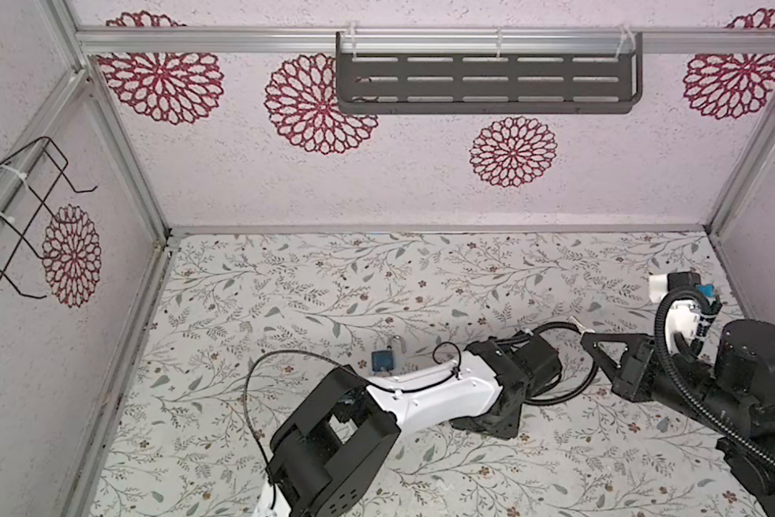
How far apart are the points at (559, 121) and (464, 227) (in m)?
0.30
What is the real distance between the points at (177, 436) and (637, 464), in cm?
72.9
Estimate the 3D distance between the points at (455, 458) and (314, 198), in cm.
60.6
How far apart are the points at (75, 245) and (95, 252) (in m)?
0.06
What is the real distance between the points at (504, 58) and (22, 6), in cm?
72.3
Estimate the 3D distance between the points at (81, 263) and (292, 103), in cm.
45.4
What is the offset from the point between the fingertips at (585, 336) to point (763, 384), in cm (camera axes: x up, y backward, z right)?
-2.5, 19.4, 9.9
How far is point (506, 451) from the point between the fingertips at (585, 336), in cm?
30.5
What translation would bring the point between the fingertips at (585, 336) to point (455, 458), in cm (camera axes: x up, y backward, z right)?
-20.8, -20.9, -14.2
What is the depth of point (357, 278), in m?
1.16
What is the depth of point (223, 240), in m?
1.21
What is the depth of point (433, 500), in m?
0.88
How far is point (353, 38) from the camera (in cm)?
93.1
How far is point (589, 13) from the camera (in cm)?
93.5
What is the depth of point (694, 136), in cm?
111.6
